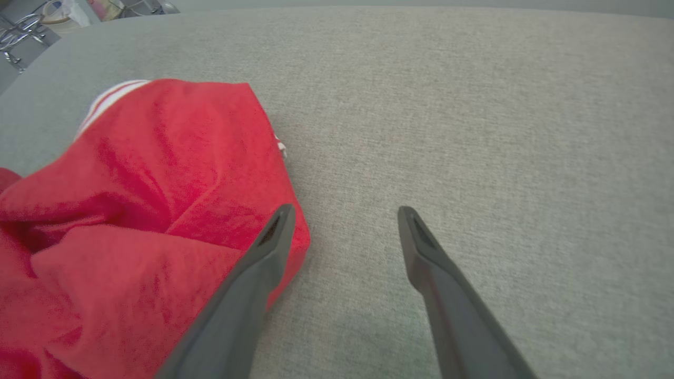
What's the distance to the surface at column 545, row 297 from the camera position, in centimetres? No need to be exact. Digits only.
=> 13
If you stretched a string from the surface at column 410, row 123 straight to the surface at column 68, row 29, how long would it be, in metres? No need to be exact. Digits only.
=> 1.63
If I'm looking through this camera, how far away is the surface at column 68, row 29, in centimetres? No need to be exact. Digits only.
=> 105
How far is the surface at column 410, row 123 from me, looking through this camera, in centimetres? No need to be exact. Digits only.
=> 19
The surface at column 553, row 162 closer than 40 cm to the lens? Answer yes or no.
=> yes
